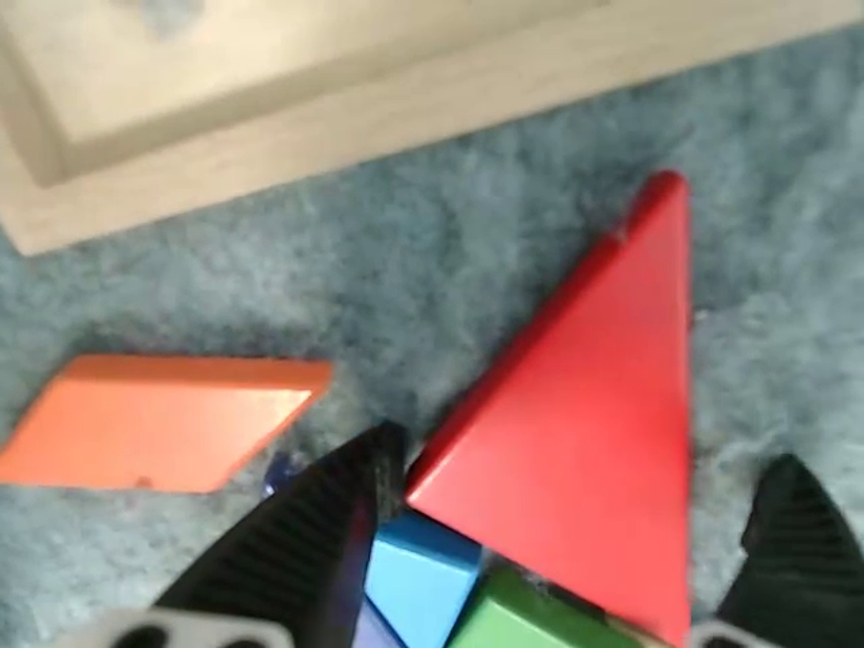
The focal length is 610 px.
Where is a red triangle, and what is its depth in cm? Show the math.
Position in the image: (556, 466)
Opposite edges: (456, 408), (687, 408)
Apparent size = 687 − 456 = 231 px
Actual size ≈ 3.8 cm
Distance from the camera = focal length × actual size ÷ apparent size = 610 × 3.8 ÷ 231 = 10.0 cm
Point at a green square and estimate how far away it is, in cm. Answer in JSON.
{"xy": [510, 614], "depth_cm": 11.5}
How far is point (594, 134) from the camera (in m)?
0.088
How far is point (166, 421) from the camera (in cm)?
10.7
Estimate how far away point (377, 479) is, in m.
0.106
